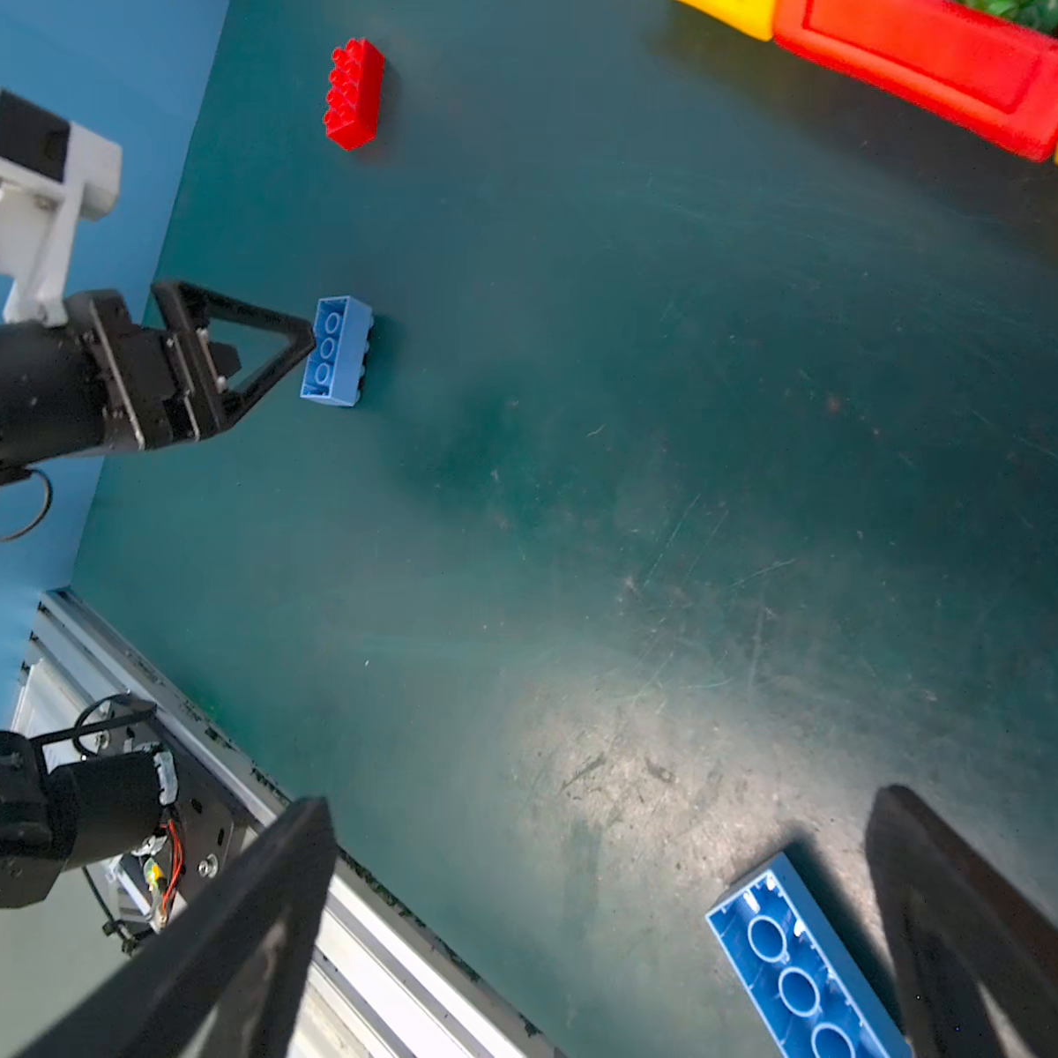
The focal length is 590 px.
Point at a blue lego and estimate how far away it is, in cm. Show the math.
Pixel: (818, 1004)
Endpoints: (758, 1010), (847, 953)
Span in pixels = √((847 − 758)² + (1010 − 953)²) = 106 px
Real span ≈ 3.7 cm
Depth = focal length × real span ÷ span in pixels = 590 × 3.7 ÷ 106 = 20.6 cm
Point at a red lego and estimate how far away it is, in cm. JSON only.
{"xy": [354, 97], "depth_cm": 41.9}
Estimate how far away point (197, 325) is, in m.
0.27
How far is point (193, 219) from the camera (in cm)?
56.7
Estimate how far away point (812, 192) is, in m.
0.26
